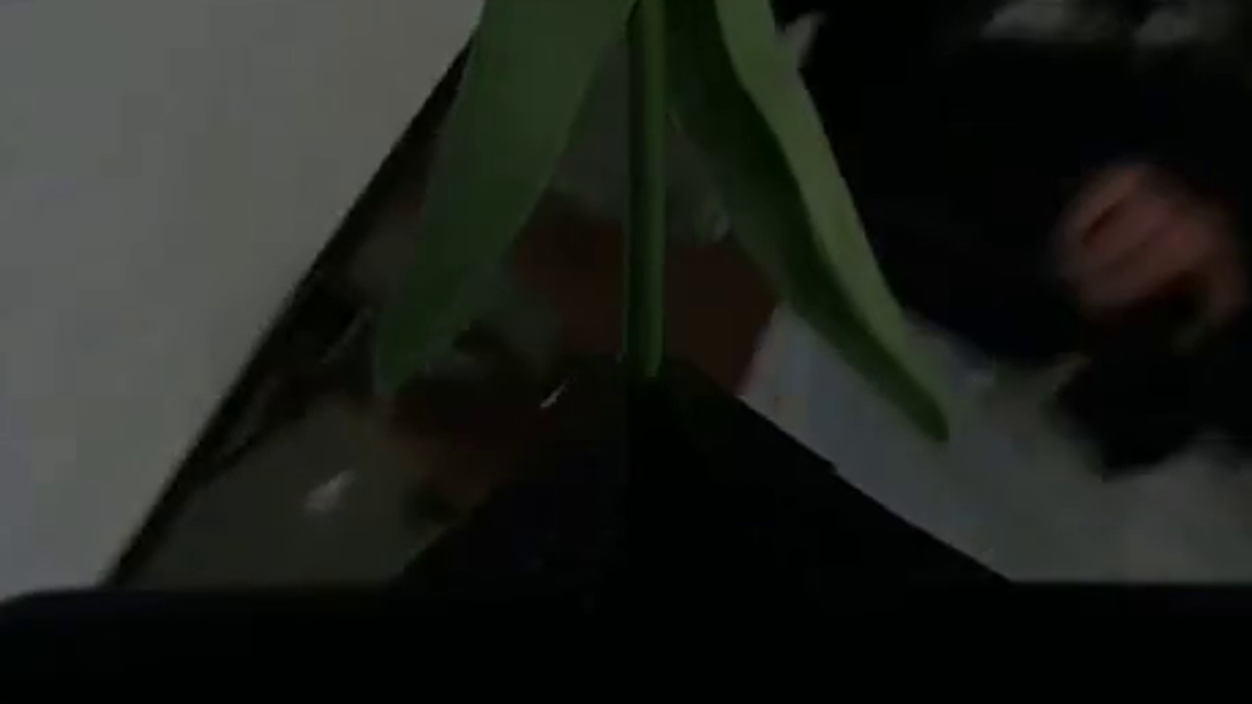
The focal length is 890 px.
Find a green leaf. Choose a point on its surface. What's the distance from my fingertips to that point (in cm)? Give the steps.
Where the fingertips would meet: pixel (644, 394), depth: about 11.0 cm
Green leaf: pixel (748, 118), depth: about 11.1 cm
Ahead = object depth - fingertip depth = 11.1 - 11.0 = 0.1 cm
Right of the fingertips: about 1.3 cm
Down from the fingertips: about -3.4 cm
Straight-line distance = sqrt(ahead^2 + right^2 + down^2) = sqrt(0.1^2 + 1.3^2 + (-3.4)^2) = 3.6 cm
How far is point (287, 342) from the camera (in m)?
0.463
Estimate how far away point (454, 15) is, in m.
0.490
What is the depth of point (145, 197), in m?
0.399
